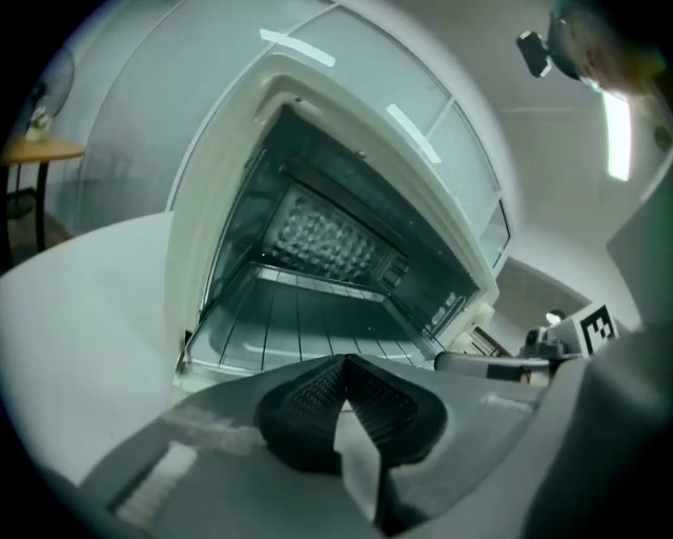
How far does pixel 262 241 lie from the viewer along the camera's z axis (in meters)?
0.312

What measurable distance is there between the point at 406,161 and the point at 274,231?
0.285m

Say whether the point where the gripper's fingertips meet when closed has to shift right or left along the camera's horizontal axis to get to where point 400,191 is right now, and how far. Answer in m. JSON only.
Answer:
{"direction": "right", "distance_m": 0.038}

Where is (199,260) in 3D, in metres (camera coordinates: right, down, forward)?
(-0.090, -0.008, 0.082)

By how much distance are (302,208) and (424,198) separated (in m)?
0.253

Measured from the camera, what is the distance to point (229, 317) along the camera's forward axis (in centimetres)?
15.2

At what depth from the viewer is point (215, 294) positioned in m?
0.138

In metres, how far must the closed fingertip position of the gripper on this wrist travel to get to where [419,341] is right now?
0.208

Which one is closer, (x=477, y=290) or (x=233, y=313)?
(x=233, y=313)

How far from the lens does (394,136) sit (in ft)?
0.256

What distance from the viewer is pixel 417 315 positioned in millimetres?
280

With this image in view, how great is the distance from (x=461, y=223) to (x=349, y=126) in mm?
122

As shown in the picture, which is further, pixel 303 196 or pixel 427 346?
pixel 303 196

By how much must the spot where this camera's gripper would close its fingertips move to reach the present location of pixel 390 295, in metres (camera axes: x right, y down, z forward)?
(0.111, -0.001, 0.248)

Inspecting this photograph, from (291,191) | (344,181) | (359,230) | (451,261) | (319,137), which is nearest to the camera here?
(319,137)

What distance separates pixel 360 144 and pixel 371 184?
0.044m

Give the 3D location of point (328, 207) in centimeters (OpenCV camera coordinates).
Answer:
(-2.3, -13.7, 31.9)

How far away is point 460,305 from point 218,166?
323 millimetres

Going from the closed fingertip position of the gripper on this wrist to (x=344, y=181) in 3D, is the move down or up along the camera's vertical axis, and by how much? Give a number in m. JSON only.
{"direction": "up", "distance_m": 0.145}

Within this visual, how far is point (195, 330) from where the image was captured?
107 mm

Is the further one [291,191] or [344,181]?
[291,191]

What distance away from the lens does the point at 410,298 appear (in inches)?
12.16

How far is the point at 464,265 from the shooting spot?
0.167 m

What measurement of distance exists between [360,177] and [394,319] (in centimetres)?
27.2

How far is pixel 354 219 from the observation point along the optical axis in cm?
33.8

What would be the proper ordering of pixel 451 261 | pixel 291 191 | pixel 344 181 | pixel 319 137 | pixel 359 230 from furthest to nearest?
pixel 359 230 → pixel 291 191 → pixel 451 261 → pixel 344 181 → pixel 319 137

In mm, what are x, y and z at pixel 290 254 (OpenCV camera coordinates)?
(-107, -41, 340)
